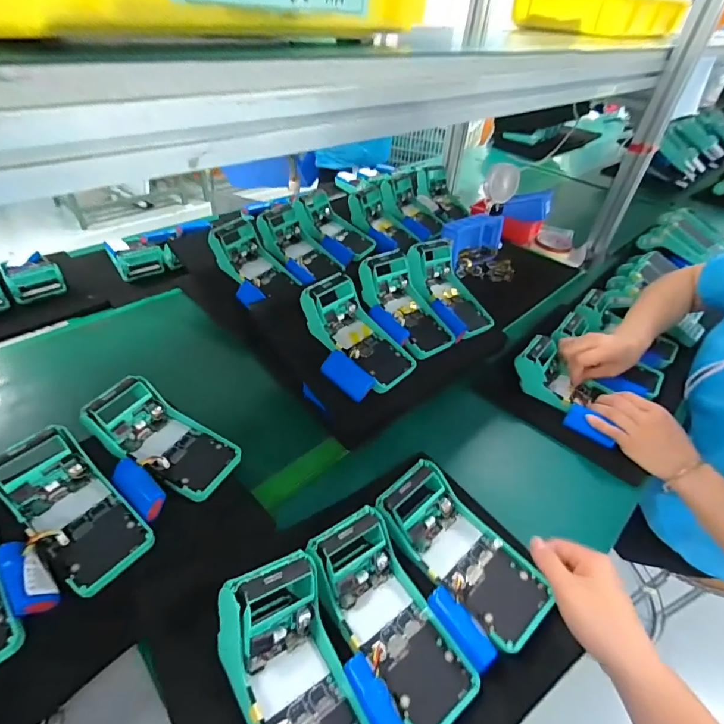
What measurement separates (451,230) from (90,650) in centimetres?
81.7

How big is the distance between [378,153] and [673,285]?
127.7 cm

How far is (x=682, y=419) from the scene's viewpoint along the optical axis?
63.9cm

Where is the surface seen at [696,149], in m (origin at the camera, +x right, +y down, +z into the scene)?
(1.193, -0.760, 1.459)

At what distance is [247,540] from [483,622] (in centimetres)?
24.1

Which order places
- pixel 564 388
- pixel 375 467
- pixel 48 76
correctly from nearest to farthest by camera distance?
1. pixel 48 76
2. pixel 375 467
3. pixel 564 388

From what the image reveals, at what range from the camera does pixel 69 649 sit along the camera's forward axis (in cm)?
34.1

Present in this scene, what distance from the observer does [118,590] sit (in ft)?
1.207

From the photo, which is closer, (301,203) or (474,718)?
(474,718)

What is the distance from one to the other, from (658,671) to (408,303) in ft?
1.603

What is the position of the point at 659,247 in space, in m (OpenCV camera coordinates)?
(0.728, -0.282, 1.002)

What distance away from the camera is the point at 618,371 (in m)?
0.592

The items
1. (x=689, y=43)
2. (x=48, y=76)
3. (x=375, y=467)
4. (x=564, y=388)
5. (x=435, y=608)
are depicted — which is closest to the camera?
(x=48, y=76)

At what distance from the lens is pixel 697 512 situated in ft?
1.670

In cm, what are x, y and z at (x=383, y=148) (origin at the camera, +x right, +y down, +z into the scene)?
(8.6, -85.2, 162.4)

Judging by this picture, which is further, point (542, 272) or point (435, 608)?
point (542, 272)

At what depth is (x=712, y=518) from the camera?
1.611 feet

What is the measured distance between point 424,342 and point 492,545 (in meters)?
0.282

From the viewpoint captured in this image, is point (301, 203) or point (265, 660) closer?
point (265, 660)

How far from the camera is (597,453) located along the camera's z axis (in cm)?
54.9

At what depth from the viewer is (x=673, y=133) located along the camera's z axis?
4.955ft

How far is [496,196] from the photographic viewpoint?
0.910m

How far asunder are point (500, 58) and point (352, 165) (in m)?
1.360
